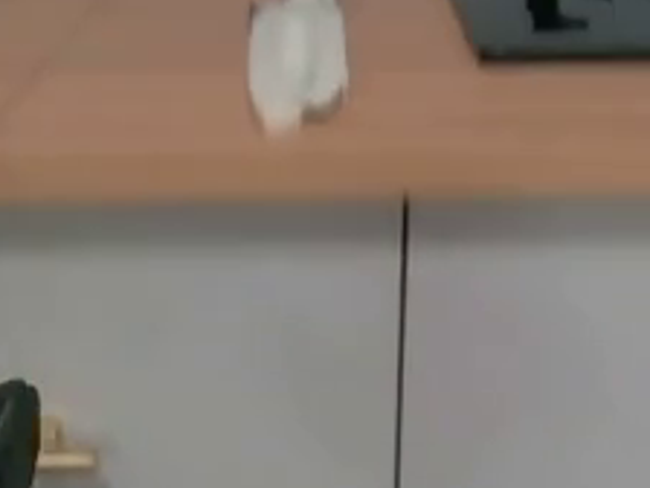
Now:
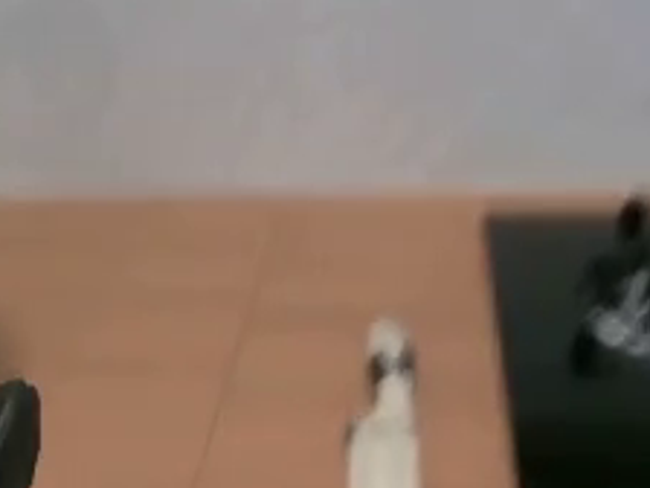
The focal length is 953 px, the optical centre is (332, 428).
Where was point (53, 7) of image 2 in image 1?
out of view
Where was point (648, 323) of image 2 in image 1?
out of view
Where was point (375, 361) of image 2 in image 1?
out of view
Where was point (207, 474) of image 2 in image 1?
[64, 58]
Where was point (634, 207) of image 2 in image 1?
out of view
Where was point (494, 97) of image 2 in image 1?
out of view
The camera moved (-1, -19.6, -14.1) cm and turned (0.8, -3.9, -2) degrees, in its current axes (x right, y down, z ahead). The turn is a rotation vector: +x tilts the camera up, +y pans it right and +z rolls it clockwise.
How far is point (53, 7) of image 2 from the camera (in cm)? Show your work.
Same point in image 1: out of view, so can't triangulate
Depth ≈ 88.2 cm
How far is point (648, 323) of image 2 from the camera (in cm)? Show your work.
Same point in image 1: out of view, so can't triangulate
Depth ≈ 69.6 cm
